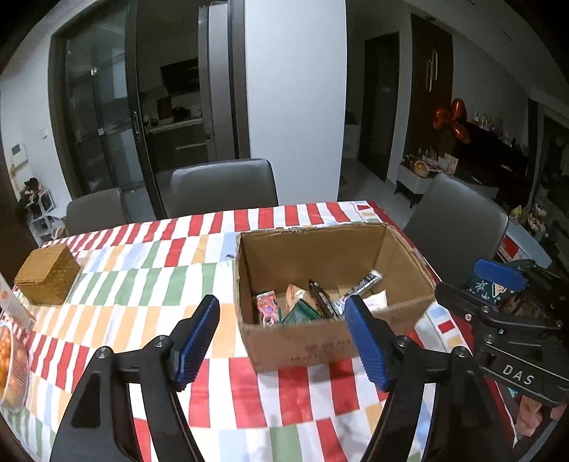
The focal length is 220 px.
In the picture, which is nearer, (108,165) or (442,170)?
(108,165)

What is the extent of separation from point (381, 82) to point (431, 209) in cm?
260.6

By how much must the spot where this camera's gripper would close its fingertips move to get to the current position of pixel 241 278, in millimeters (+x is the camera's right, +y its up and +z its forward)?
(-48, -9, 126)

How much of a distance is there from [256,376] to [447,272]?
738mm

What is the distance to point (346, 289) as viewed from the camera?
1.259 ft

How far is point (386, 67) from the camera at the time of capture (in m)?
1.889

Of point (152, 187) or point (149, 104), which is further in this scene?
point (149, 104)

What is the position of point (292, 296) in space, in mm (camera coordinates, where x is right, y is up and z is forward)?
(17, -86, 339)

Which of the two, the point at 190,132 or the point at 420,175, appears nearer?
the point at 420,175

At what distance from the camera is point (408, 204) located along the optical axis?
7.080 feet

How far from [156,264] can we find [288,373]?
15.03 inches

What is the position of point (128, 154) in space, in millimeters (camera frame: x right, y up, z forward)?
(-1099, 630, 1190)

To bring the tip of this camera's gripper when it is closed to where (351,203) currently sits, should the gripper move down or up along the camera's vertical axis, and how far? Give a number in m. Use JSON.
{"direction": "up", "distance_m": 0.157}

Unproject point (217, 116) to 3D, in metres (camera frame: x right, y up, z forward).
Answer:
(-0.427, 0.839, 1.248)

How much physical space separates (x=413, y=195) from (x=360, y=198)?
2.127ft

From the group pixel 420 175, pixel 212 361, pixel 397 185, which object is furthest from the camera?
pixel 397 185

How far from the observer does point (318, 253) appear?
330 mm

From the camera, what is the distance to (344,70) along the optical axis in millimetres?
958

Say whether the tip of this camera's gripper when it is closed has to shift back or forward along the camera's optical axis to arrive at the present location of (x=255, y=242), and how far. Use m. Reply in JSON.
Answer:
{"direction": "forward", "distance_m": 0.171}

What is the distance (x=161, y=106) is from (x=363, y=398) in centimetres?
391.2

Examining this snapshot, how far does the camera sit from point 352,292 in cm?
34.6

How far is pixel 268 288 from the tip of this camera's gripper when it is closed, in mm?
241

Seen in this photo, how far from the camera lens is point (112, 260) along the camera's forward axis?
0.464 meters

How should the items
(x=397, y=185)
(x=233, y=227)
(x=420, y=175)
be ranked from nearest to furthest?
(x=233, y=227), (x=420, y=175), (x=397, y=185)

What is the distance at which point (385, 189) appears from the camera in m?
2.445

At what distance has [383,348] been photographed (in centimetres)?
7.6

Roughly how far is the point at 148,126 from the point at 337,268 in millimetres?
3680
